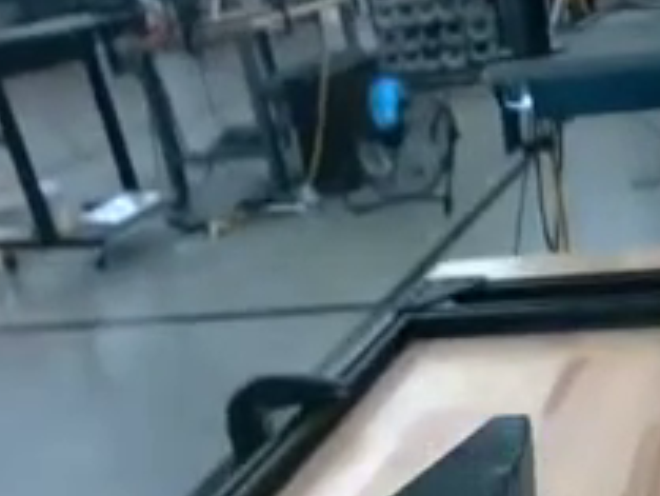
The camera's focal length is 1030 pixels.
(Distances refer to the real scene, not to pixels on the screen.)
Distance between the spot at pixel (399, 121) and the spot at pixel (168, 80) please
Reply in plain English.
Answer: approx 103 centimetres
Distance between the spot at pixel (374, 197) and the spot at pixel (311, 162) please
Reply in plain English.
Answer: approx 30 centimetres
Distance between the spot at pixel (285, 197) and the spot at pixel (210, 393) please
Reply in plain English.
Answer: approx 148 centimetres
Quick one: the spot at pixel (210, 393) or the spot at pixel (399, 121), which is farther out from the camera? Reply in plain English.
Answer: The more distant is the spot at pixel (399, 121).
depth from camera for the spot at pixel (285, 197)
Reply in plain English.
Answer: Somewhere near 435 centimetres.
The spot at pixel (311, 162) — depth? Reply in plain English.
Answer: Roughly 430 centimetres.
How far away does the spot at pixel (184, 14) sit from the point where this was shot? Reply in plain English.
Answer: Maybe 459 centimetres.
